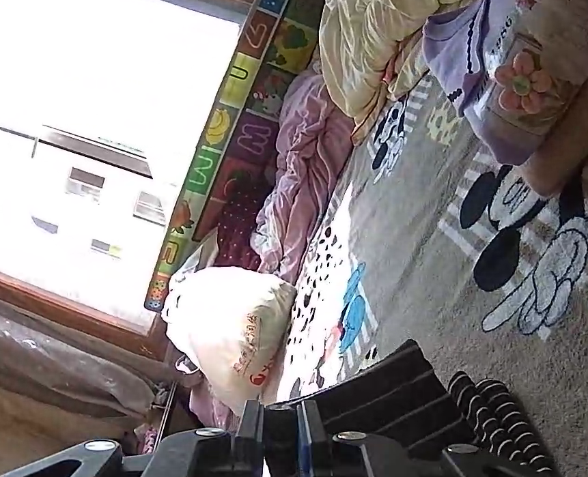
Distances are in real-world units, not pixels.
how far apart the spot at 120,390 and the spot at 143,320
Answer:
31 cm.
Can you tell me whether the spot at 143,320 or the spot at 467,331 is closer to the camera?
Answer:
The spot at 467,331.
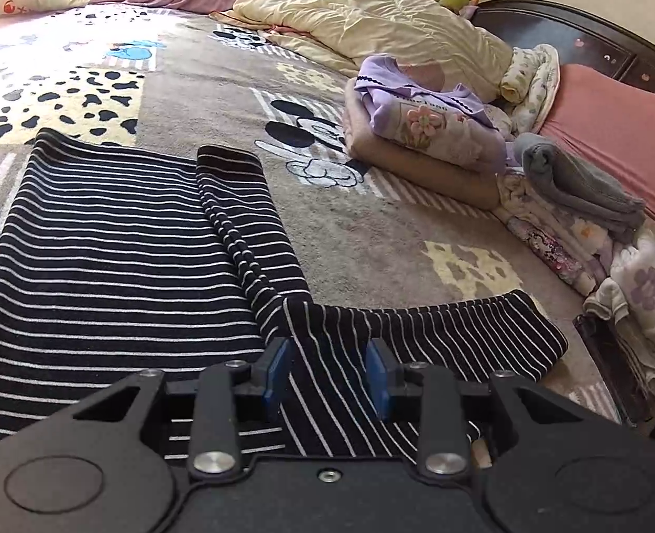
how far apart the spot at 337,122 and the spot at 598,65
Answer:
96 cm.
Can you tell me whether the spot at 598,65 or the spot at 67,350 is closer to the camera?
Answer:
The spot at 67,350.
